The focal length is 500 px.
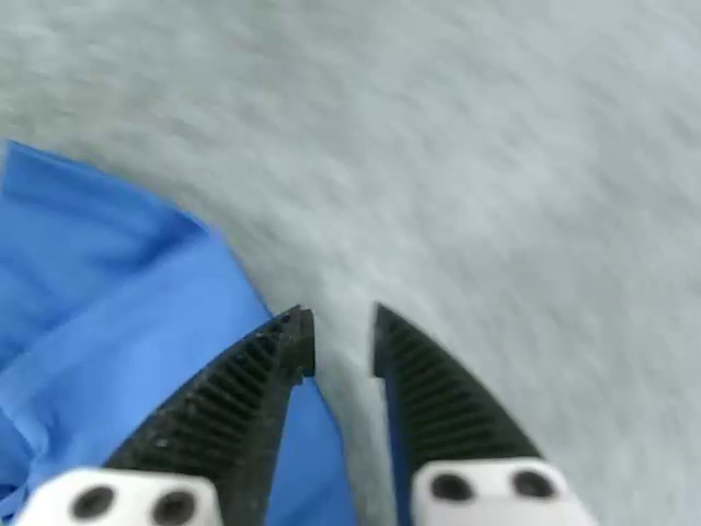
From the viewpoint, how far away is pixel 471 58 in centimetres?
18.4

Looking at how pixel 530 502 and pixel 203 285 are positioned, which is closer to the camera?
pixel 530 502

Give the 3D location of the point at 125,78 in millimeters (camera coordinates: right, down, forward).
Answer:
(-74, -60, 169)

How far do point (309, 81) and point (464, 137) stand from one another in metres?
0.06

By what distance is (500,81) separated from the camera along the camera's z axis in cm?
18.9

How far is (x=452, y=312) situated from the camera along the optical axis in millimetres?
216

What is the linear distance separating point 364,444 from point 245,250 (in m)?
0.11

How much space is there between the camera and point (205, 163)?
0.18m

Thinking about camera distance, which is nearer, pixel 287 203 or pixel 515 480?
pixel 515 480

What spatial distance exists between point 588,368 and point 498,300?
0.205ft

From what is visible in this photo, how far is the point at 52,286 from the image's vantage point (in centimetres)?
18.7

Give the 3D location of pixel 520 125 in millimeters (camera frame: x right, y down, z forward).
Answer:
(69, -51, 195)

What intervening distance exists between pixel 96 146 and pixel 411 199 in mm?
116

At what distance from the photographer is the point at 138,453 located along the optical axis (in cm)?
8.4

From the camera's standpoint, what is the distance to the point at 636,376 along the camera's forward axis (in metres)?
0.24

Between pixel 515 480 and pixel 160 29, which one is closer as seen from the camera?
pixel 515 480

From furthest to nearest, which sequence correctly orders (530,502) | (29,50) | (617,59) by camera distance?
(617,59) > (29,50) > (530,502)

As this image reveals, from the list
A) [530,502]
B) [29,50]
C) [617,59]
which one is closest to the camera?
[530,502]

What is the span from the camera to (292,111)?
0.18 m

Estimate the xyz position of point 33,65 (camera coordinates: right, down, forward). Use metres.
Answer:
(-0.102, -0.063, 0.163)

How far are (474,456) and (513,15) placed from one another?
162 millimetres

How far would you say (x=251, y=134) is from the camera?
18.0 cm

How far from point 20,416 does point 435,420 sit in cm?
18.5
